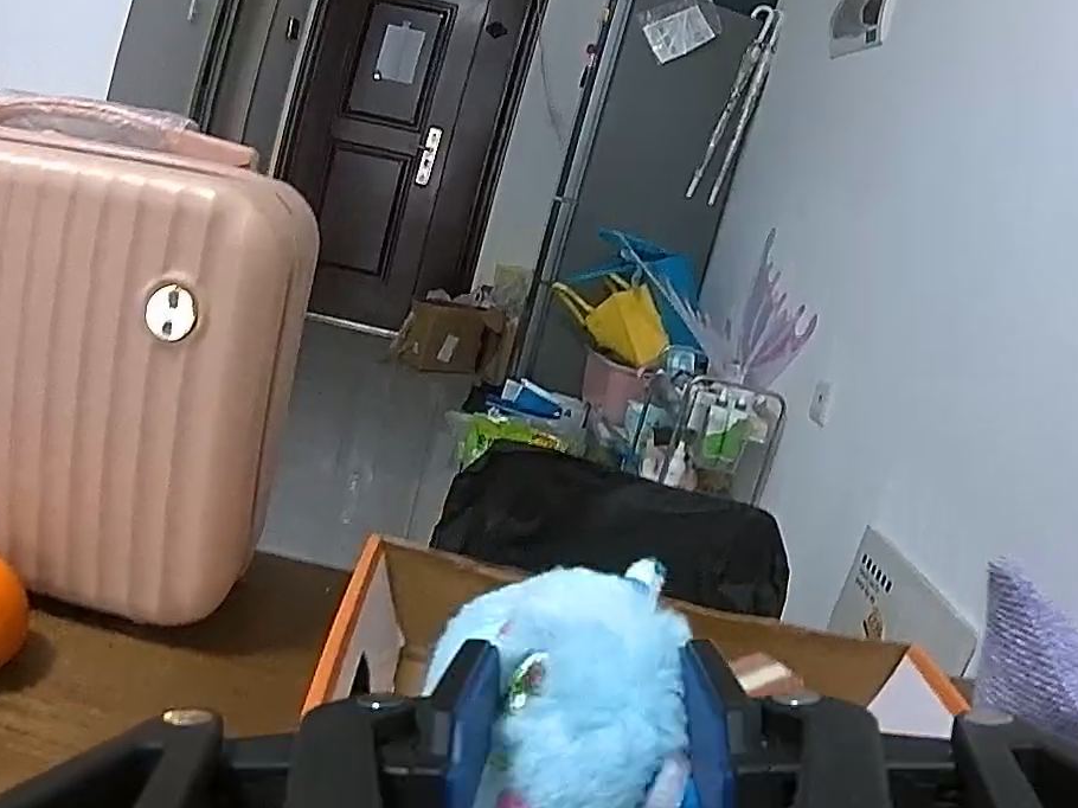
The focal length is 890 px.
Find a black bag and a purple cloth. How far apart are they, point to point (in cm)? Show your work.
Black bag: at (528, 511), depth ≈ 125.1 cm
Purple cloth: at (1043, 671), depth ≈ 18.0 cm
Gap in the image plane ≈ 19.7 cm
Depth gap = 125.1 - 18.0 = 107.1 cm
Total distance = sqrt(gap in the image plane^2 + depth gap^2) = sqrt(19.7^2 + 107.1^2) = 108.9 cm
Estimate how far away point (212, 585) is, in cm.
41.5
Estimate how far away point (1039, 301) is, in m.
1.196
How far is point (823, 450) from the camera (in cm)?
183.9
